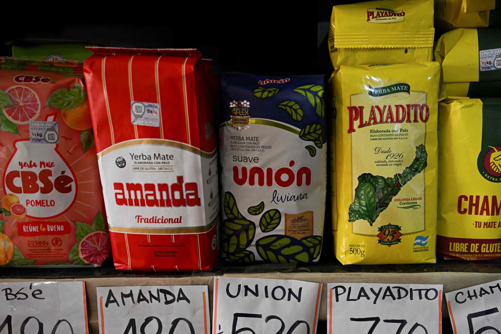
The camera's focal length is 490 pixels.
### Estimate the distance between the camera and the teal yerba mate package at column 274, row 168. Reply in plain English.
Along the camera's viewing axis, the teal yerba mate package at column 274, row 168 is 16.5 inches out.

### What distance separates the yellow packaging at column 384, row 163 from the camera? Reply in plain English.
The image puts the yellow packaging at column 384, row 163 at a depth of 16.2 inches.

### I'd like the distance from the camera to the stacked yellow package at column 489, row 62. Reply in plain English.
The distance from the camera to the stacked yellow package at column 489, row 62 is 16.4 inches.

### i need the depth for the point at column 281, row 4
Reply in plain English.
The depth of the point at column 281, row 4 is 19.5 inches.

